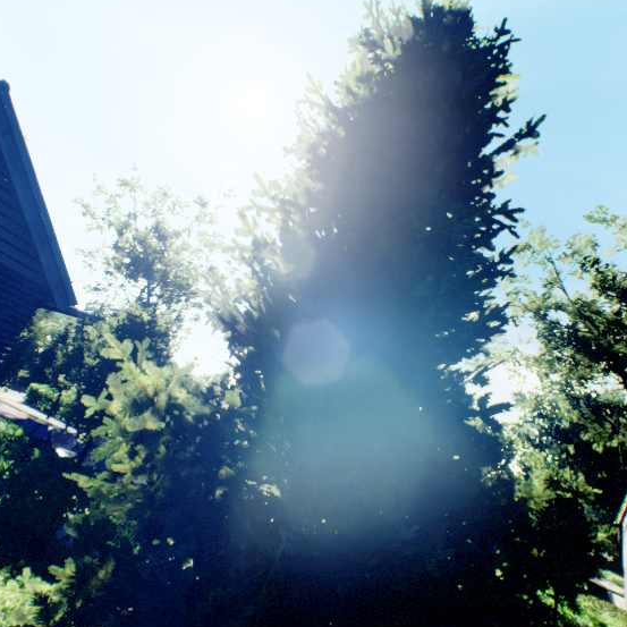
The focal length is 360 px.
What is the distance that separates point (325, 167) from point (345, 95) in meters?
1.94

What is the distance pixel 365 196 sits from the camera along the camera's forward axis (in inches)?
169

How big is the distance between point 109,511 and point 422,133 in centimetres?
735

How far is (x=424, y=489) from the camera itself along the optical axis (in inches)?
183

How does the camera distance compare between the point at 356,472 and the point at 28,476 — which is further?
the point at 28,476

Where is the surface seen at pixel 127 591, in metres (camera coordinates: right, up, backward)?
(-1.67, -2.49, -3.32)

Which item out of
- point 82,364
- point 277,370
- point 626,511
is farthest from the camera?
point 626,511

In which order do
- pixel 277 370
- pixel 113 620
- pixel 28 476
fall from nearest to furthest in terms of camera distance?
pixel 113 620
pixel 277 370
pixel 28 476

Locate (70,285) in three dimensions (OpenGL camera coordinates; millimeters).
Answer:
(-4512, 542, -6588)

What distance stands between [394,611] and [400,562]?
1.08 ft

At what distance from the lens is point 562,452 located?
71259mm

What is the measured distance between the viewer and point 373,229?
4360 mm

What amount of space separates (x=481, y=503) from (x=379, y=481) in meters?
1.36

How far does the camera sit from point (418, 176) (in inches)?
219

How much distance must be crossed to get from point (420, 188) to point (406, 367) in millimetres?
2755

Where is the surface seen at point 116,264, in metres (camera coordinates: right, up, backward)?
(-20.14, 5.06, -36.23)

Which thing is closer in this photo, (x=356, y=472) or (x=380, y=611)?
(x=380, y=611)

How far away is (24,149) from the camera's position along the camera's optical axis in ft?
18.1

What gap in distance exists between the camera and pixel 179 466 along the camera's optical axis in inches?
147

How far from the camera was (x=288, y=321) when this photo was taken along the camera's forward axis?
534cm

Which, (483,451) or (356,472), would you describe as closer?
(483,451)

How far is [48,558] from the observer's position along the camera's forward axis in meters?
8.16

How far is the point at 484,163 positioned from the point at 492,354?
51.6ft
